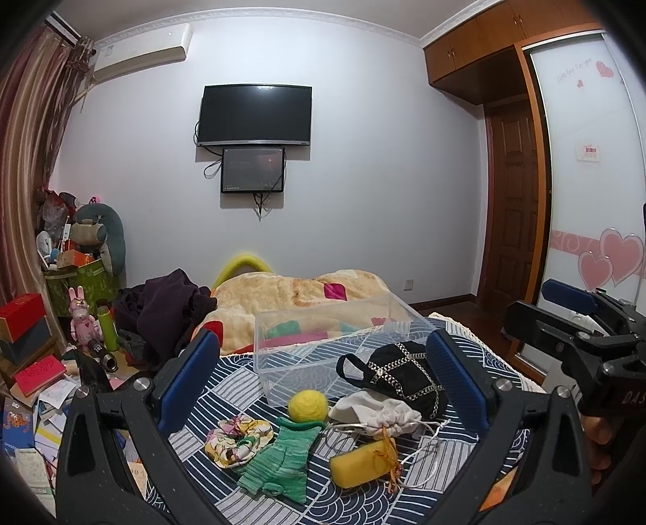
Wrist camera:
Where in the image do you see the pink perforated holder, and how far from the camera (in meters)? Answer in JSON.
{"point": null, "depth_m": null}
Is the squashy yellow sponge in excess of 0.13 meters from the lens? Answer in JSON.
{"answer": true}
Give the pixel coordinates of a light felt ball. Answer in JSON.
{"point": [308, 406]}
